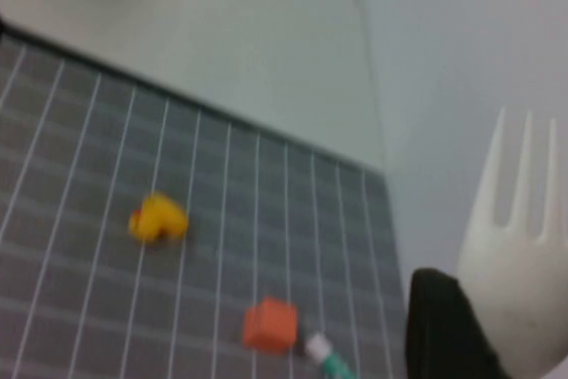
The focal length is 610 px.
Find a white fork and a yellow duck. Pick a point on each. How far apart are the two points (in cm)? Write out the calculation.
White fork: at (523, 282), depth ≈ 11.6 cm
Yellow duck: at (160, 217), depth ≈ 57.8 cm
Offset across the image ≈ 16.0 cm
Depth offset = 57.8 − 11.6 = 46.2 cm
Distance = √(offset across the image² + depth offset²) = √(16.0² + 46.2²) = 48.9 cm
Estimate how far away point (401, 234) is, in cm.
73.4
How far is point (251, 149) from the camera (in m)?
0.708
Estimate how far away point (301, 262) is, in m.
0.639
